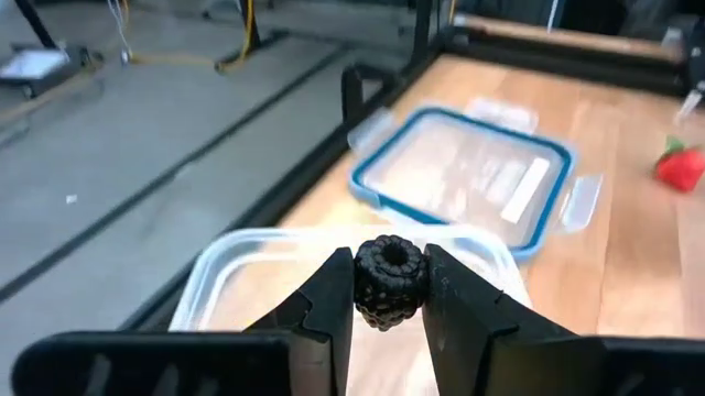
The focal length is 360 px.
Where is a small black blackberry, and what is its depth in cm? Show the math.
Location: (388, 279)
Opposite edges: (391, 235), (391, 327)
Apparent size = 327 - 235 = 92 px
Real size ≈ 2.5 cm
Depth = focal length · real size / apparent size = 360 · 2.5 / 92 = 9.8 cm
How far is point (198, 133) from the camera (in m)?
1.982
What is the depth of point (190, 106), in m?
2.196
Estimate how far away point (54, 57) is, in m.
2.552
